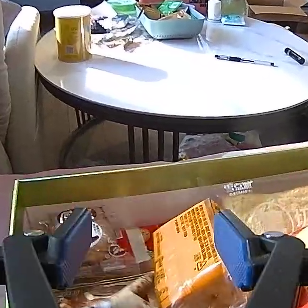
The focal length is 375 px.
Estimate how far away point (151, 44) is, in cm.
94.5
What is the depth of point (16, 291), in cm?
7.2
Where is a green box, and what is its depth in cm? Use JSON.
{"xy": [101, 183], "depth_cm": 25.1}
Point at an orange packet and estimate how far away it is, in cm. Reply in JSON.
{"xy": [191, 260], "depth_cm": 19.0}
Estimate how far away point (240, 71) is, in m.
0.822
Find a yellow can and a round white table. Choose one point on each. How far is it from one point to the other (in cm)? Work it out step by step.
Yellow can: at (72, 33), depth ≈ 82.4 cm
Round white table: at (181, 90), depth ≈ 73.7 cm
Difference across the image ≈ 27.8 cm
Depth difference = 82.4 − 73.7 = 8.7 cm
Straight-line distance = √(difference across the image² + depth difference²) = √(27.8² + 8.7²) = 29.1 cm
